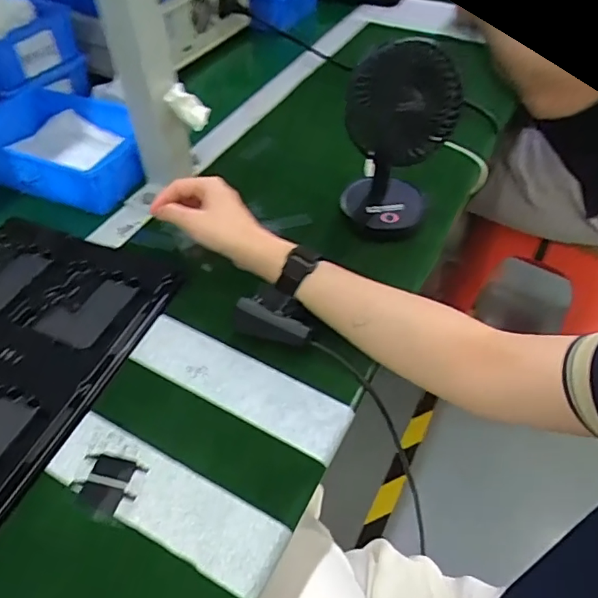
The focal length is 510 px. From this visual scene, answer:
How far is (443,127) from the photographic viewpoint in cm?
50.0

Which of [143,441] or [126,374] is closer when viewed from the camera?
[143,441]

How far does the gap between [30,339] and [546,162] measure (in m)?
1.09

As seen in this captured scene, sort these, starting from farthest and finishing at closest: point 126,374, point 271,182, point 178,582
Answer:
point 271,182 → point 126,374 → point 178,582

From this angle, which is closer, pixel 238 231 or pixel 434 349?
pixel 434 349

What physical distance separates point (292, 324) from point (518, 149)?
873 millimetres

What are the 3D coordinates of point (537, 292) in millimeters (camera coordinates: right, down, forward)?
(935, -27, 2004)

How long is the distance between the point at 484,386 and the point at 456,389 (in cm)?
2.3

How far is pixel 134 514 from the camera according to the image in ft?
1.21

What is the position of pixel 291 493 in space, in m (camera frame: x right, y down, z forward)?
(-0.006, 0.143, 0.377)

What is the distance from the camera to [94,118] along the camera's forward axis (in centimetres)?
67.4

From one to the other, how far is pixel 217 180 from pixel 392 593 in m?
0.44

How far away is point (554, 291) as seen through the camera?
200.9 cm

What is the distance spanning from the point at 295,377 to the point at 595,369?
227 mm

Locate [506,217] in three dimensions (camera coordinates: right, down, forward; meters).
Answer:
(0.479, -0.187, 1.181)

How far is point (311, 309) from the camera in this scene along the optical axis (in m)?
0.45

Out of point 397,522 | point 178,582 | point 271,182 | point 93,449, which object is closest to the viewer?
point 178,582

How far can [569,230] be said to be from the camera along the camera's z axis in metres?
1.18

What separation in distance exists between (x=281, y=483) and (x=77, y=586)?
6.08 inches

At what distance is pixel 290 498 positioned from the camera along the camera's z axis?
0.37 m

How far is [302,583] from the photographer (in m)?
0.49

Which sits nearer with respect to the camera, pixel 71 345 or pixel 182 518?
pixel 182 518

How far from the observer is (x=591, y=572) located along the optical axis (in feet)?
1.03
